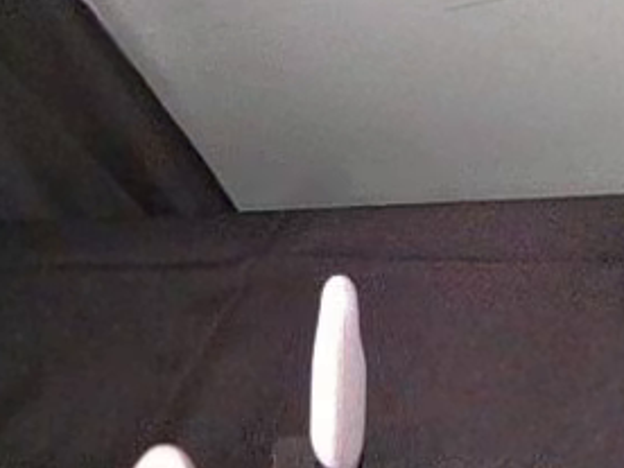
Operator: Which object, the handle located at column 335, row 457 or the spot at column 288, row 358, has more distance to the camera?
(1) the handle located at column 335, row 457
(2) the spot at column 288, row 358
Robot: 2
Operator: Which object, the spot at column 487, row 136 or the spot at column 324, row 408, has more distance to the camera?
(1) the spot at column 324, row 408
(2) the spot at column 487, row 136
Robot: 2
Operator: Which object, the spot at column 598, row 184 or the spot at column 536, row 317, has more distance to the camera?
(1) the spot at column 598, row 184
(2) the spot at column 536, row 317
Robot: 1
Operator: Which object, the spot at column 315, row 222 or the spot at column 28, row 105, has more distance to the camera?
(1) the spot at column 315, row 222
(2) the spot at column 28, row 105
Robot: 2
